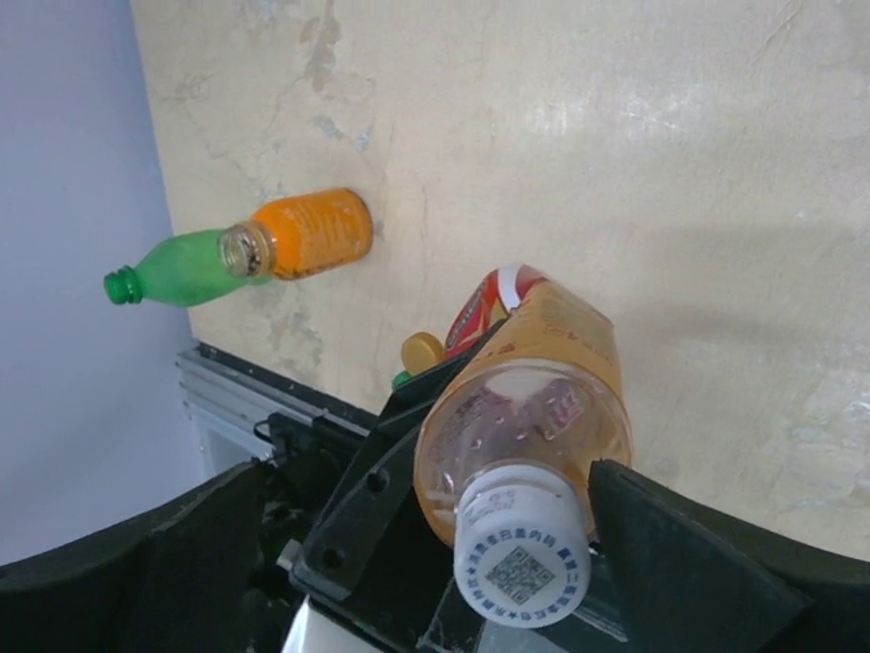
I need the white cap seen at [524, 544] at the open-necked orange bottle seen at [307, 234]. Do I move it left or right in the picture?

Left.

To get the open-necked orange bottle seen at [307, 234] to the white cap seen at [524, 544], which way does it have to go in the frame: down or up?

Down.

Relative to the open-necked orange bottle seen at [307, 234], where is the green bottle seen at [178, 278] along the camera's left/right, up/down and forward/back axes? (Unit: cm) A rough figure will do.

12 cm left / 3 cm down / 5 cm forward.

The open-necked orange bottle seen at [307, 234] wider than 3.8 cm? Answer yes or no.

Yes.

